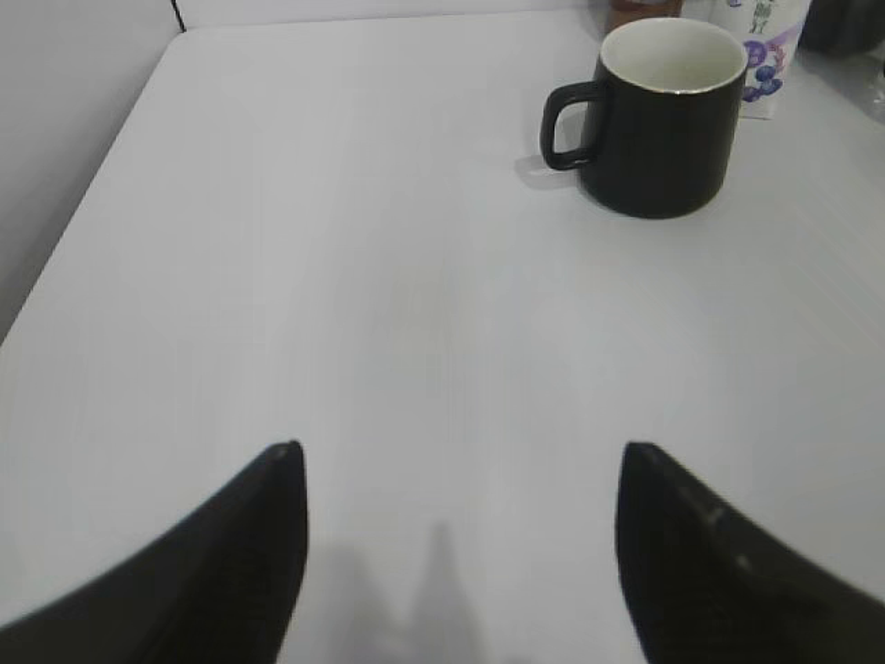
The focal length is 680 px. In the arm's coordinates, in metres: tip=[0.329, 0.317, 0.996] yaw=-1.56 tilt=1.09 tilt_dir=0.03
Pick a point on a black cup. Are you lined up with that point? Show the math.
Black cup: pixel (678, 159)
Where the gripper would land if lowered vertically: below the picture
Error right in the picture: about 0.124 m
Error up in the picture: about 0.264 m
Picture right, in the arm's axes = (cos(yaw), sin(yaw)) = (cos(-1.56), sin(-1.56)) = (0.011, -1.000)
Picture up, in the arm's axes = (-sin(yaw), cos(yaw)) = (1.000, 0.011)
Move = error right * picture right + error up * picture up = 0.124 * (0.011, -1.000) + 0.264 * (1.000, 0.011) = (0.265, -0.121) m
Goal = tip + move = (0.329, 0.317) + (0.265, -0.121) = (0.594, 0.196) m
Length of the move = sqrt(0.265^2 + (-0.121)^2) = 0.291 m
Lined up (within 0.02 m)? 0.291 >= 0.02, so no
